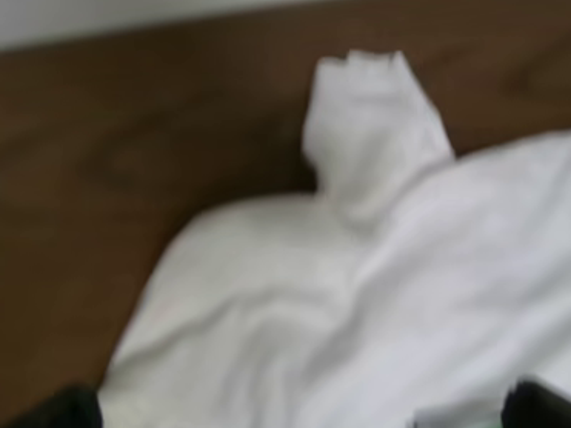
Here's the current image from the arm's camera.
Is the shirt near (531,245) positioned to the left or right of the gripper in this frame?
right
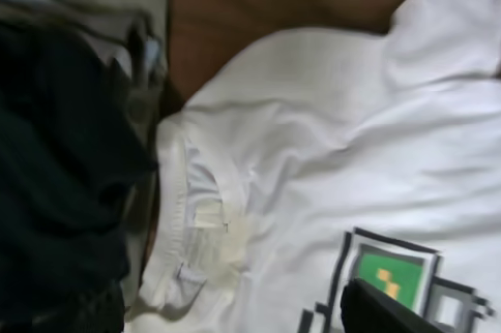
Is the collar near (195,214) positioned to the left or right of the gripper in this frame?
left
